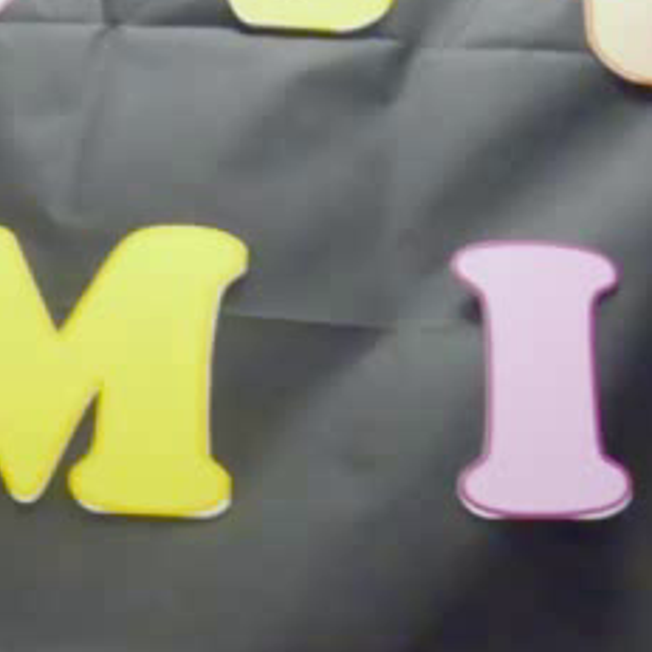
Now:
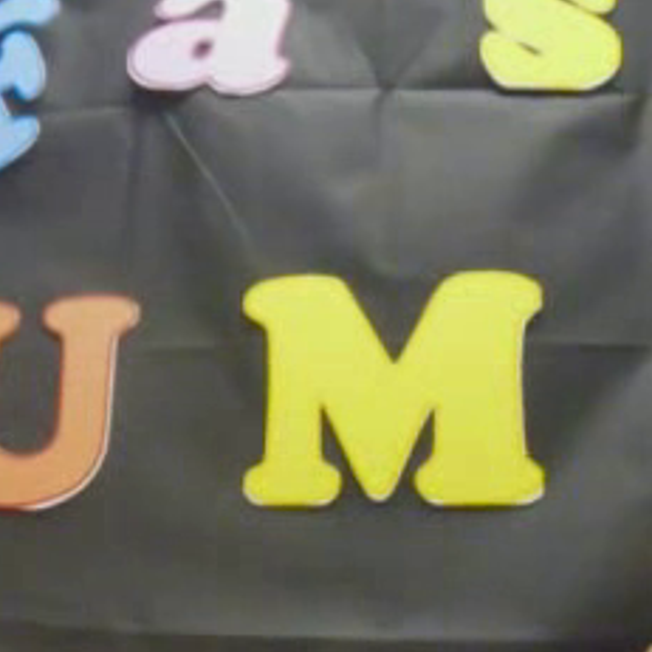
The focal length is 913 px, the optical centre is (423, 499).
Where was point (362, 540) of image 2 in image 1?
[3, 550]
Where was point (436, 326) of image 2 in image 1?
[112, 288]
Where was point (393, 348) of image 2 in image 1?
[59, 313]
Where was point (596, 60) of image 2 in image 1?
[363, 1]
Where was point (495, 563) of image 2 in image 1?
[162, 589]
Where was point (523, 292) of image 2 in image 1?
[224, 253]
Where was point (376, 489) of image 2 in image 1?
[23, 488]
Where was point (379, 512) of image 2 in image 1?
[25, 516]
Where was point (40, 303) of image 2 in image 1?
out of view
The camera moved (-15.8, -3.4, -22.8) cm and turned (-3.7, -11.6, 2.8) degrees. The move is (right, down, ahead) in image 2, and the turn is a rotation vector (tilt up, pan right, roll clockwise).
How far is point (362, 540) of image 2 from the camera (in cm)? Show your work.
Match in image 1: (3, 550)
Lens distortion: too large to triangulate
Depth ≈ 106.0 cm
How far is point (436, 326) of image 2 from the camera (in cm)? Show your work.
Match in image 1: (112, 288)
Lens distortion: too large to triangulate
Depth ≈ 107.4 cm
